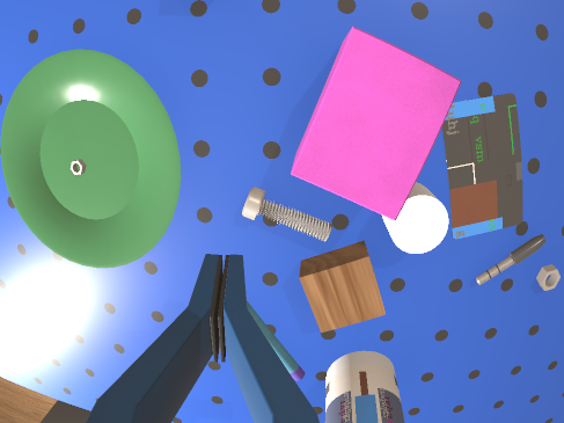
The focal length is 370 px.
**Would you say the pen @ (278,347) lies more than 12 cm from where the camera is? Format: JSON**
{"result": true}

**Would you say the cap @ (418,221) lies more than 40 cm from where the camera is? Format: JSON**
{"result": false}

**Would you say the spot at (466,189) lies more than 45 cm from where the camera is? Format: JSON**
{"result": false}

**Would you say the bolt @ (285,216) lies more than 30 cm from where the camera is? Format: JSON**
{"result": false}

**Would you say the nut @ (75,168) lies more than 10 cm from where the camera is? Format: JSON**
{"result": true}

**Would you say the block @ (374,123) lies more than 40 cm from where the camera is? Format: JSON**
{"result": false}

